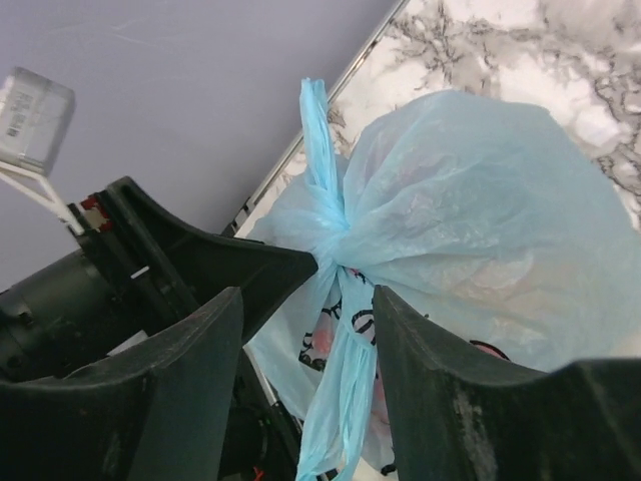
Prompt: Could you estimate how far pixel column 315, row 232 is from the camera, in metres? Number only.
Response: 0.27

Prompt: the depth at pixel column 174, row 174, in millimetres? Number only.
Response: 495

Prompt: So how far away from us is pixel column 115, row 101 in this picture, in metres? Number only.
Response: 0.41

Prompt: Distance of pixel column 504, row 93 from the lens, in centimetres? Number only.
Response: 33

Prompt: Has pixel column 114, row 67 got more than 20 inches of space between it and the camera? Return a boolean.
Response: false

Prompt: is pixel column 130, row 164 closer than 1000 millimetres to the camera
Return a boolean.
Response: true

